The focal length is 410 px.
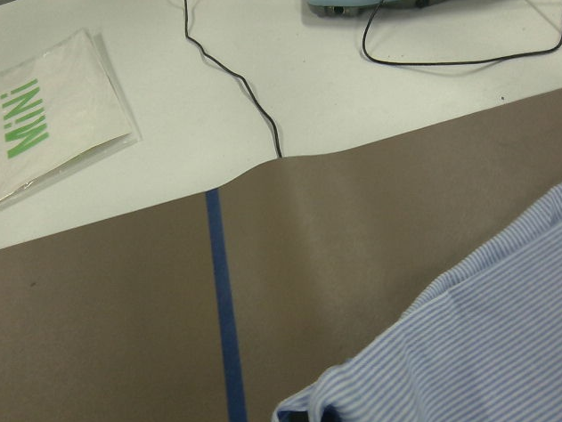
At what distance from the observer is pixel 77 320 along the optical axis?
266 mm

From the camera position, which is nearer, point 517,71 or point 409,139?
point 409,139

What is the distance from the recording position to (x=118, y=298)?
26.9 centimetres

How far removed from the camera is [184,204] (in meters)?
0.30

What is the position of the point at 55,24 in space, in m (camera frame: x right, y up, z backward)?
(-0.387, 0.321, -0.711)

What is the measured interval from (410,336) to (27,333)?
23.7cm

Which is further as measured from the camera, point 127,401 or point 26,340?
point 26,340

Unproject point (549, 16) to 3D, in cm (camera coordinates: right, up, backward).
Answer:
(32.4, 23.5, -49.6)

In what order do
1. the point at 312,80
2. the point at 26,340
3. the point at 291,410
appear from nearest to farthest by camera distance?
the point at 291,410
the point at 26,340
the point at 312,80

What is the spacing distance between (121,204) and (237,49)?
273 millimetres

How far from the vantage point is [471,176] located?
27.0 cm

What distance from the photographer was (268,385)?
222 mm

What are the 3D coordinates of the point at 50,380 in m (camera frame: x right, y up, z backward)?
(-0.138, -0.102, -0.247)

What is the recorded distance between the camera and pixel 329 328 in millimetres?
233

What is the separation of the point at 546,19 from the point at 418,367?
0.49 meters

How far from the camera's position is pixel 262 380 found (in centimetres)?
22.4

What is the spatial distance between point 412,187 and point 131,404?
0.21m

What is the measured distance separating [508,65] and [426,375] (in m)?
0.41

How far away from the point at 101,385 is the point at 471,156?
0.897 ft

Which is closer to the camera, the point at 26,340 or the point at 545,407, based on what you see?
the point at 545,407

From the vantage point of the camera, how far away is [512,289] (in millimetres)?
219

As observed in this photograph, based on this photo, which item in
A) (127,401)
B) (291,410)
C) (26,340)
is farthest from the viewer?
(26,340)

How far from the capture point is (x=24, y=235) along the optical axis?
45.6cm
